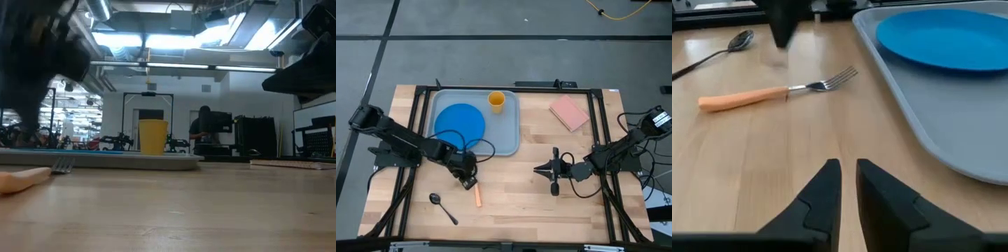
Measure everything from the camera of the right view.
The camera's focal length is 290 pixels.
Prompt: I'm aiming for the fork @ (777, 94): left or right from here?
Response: left

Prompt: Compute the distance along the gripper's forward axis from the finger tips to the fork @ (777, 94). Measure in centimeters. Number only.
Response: 25.7

